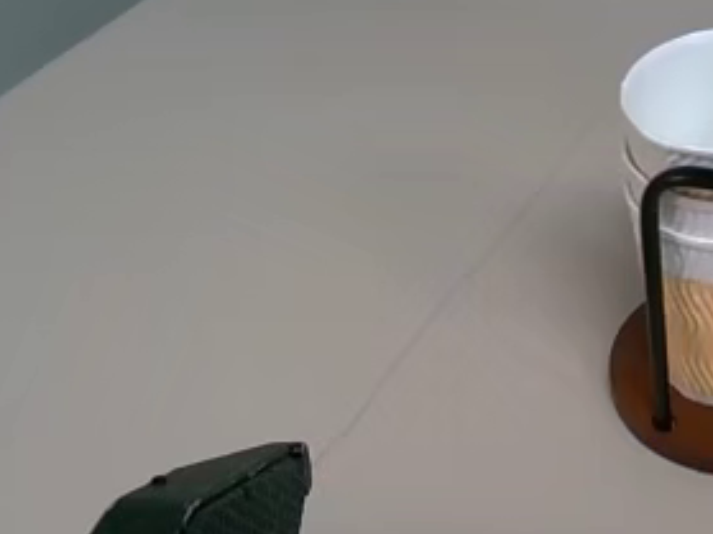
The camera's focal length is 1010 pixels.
From this vantage point, how far off is pixel (701, 37)?

around 32.2 centimetres

Depth estimate for pixel (691, 85), please.

around 32.1 centimetres

What's the depth to pixel (535, 512)?

around 33.8 centimetres

i need the depth for pixel (502, 302)

around 42.4 centimetres

